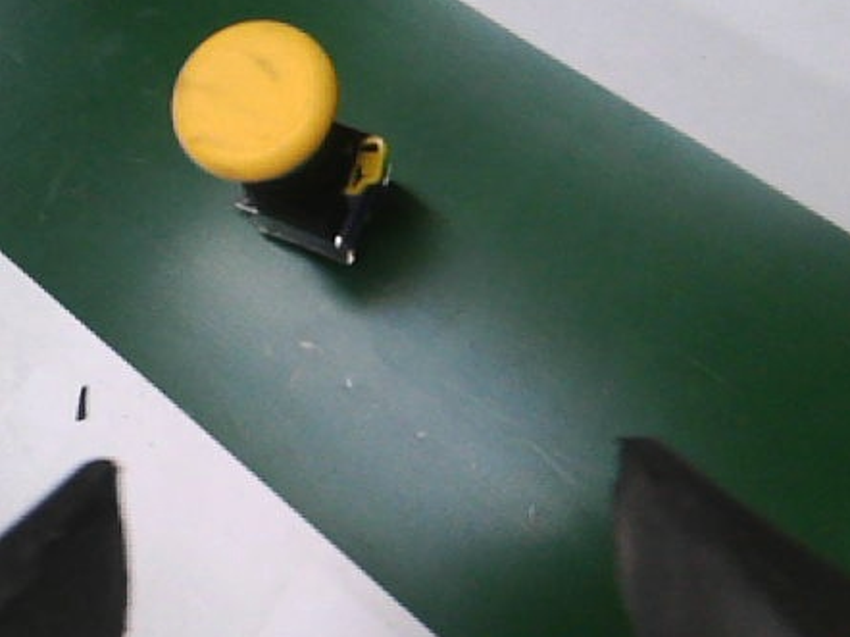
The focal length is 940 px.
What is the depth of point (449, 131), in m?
0.28
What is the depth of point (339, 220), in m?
0.24
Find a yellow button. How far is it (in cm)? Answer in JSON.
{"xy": [254, 102], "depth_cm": 19.5}
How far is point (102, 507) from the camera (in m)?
0.10
